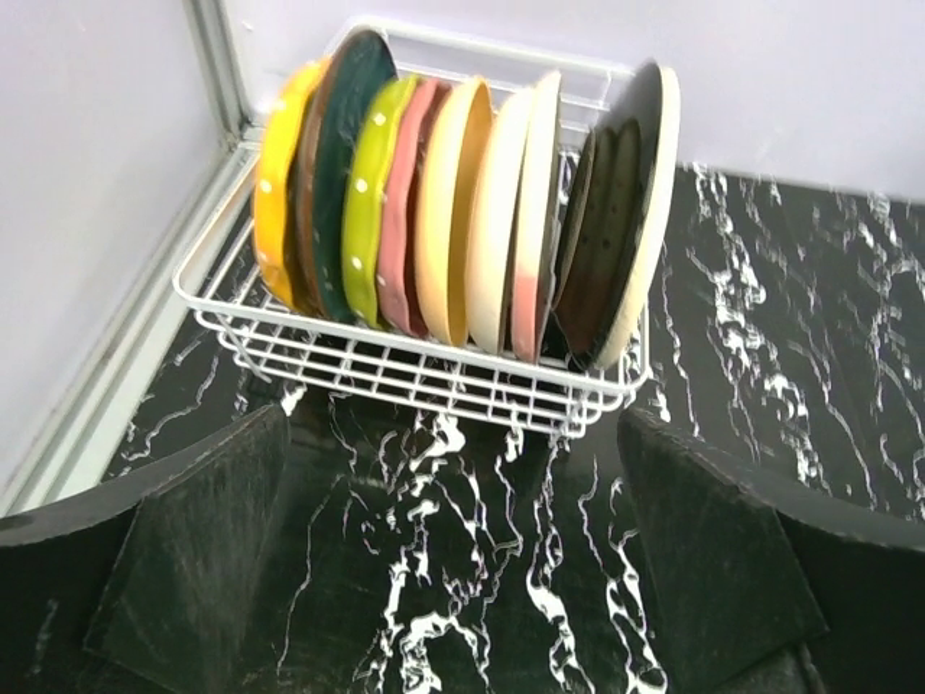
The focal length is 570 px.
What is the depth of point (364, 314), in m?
0.394
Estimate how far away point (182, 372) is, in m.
0.449
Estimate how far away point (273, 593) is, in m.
0.360
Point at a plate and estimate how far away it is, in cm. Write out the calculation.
Location: (373, 155)
Endpoints: (355, 312), (390, 82)
Apparent size = sqrt((390 - 355)^2 + (312 - 82)^2) = 233 px
Real size ≈ 15.4 cm
Distance = focal length * real size / apparent size = 570 * 15.4 / 233 = 37.7 cm
